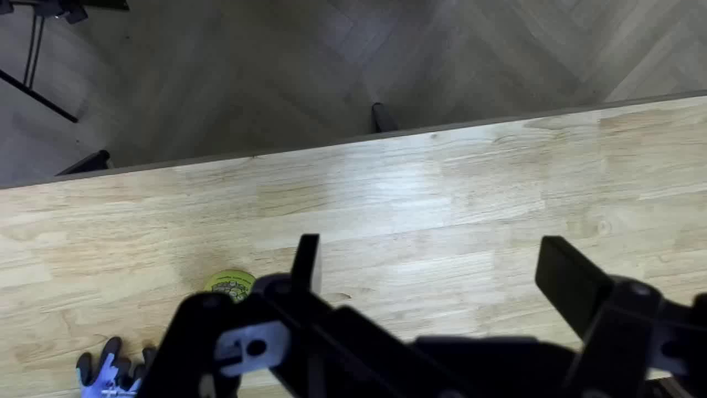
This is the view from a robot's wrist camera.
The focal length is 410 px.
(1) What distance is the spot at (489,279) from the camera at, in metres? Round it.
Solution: Estimated at 0.62 metres.
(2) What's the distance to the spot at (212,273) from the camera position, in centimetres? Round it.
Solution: Its depth is about 58 centimetres.
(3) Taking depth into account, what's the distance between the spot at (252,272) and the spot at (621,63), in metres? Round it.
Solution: ~1.21 metres
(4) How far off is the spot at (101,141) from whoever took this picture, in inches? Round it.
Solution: Roughly 46 inches from the viewpoint.
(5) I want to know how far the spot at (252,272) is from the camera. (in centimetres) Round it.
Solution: Roughly 58 centimetres from the viewpoint.
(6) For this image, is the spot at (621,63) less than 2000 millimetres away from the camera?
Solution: Yes.
